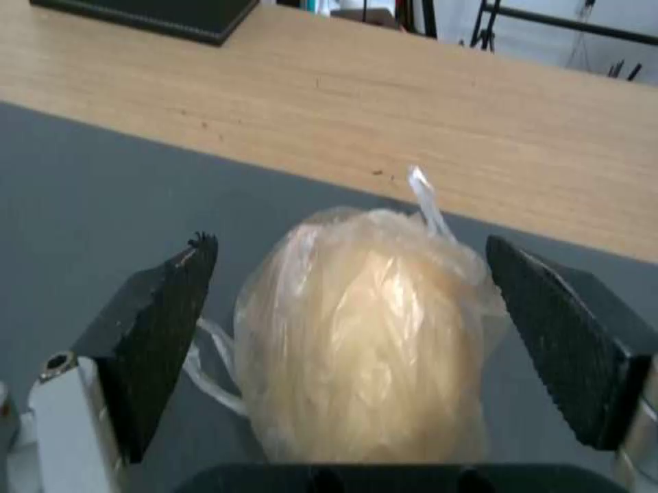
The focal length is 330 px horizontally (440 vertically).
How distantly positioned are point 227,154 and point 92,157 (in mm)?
77

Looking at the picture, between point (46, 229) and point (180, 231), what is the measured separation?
2.49 inches

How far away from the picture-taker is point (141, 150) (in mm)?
202

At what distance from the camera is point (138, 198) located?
0.589ft

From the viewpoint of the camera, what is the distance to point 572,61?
2245mm

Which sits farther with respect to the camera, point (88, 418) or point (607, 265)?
point (607, 265)

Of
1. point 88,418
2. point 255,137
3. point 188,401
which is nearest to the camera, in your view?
point 88,418

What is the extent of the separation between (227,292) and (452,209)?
5.30 inches

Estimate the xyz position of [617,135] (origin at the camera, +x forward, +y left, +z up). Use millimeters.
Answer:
(275, -241, 69)

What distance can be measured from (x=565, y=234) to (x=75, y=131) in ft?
1.000

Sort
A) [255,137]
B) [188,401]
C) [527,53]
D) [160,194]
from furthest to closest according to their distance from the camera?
[527,53] → [255,137] → [160,194] → [188,401]

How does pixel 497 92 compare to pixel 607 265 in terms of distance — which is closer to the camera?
pixel 607 265

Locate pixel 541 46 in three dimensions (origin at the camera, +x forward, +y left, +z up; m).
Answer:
(2.252, -1.453, 1.019)

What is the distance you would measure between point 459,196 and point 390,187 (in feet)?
0.146

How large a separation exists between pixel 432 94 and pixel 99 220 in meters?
0.252

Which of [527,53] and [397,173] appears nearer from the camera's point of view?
[397,173]

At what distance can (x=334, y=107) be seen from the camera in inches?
10.07

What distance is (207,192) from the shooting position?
0.615ft

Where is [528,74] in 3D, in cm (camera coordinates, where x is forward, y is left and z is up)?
(32.8, -19.8, 12.7)

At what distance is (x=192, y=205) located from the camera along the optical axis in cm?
18.1

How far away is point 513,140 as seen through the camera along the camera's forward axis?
0.839ft

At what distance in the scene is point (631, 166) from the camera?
0.251 m

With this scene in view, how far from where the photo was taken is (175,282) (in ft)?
0.315
